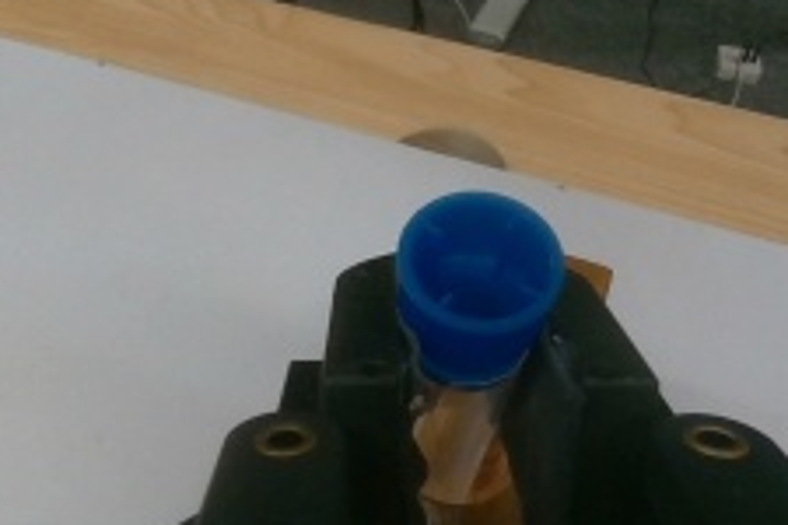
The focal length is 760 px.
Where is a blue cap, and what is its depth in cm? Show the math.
Location: (478, 246)
Edges: (479, 194), (479, 383)
Size in pixels = 383 − 194 = 189 px
Real size ≈ 2.2 cm
Distance = focal length × real size / size in pixels = 760 × 2.2 / 189 = 8.8 cm
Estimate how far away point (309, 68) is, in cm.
35.7
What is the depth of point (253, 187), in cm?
28.0
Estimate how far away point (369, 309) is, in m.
0.09
